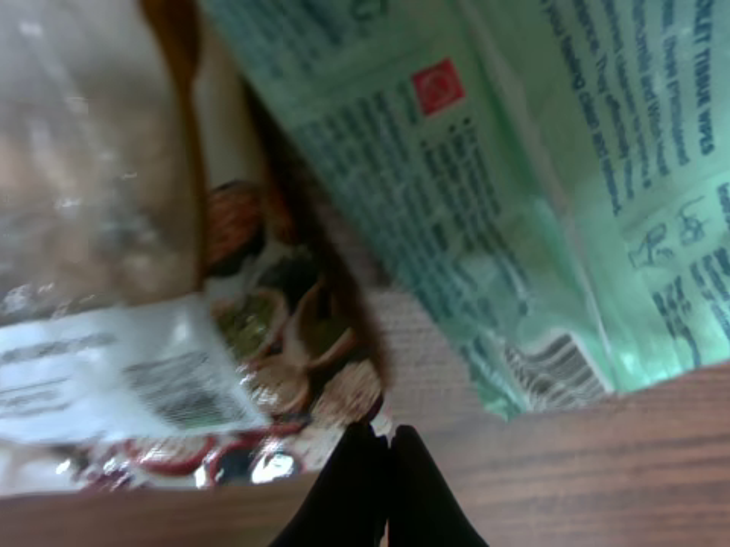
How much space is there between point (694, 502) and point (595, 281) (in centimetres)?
11.3

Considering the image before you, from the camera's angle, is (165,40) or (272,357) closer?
(165,40)

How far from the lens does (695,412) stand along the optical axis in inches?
4.72

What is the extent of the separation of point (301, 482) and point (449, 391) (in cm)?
6.5

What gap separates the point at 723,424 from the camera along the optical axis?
121mm

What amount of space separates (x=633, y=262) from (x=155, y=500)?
0.591 ft

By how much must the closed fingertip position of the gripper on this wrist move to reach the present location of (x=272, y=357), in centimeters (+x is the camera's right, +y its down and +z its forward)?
(-1.9, -1.8, -0.4)

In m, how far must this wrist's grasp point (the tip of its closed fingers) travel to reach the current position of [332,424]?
0.02

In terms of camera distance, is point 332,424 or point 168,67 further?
point 332,424

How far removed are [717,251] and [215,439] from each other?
0.338 feet

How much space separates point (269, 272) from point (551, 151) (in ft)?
0.16

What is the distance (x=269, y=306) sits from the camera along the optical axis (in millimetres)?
88

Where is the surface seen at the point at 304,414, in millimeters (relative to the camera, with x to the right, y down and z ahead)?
(-12, 29, 103)

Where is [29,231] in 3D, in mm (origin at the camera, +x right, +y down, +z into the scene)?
(-51, -6, 76)

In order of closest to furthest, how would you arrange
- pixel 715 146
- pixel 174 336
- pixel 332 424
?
pixel 715 146 → pixel 174 336 → pixel 332 424

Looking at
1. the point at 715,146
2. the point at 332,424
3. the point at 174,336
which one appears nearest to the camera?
the point at 715,146

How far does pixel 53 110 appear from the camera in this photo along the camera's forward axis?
69mm

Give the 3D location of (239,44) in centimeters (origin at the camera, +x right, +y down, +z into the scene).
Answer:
(-1.6, -2.9, 6.2)

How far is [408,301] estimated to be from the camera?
0.370 feet

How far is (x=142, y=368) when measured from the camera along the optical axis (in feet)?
0.28

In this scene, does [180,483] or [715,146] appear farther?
[180,483]

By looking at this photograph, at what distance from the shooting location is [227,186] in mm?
79

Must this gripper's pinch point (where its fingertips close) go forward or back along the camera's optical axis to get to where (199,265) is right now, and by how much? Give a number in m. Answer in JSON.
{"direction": "back", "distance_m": 0.017}

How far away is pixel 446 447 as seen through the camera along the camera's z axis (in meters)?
0.14

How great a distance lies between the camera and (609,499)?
144mm

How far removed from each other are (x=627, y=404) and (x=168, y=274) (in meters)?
0.11

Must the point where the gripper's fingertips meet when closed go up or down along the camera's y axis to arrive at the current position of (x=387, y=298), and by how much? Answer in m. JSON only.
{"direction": "up", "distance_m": 0.028}
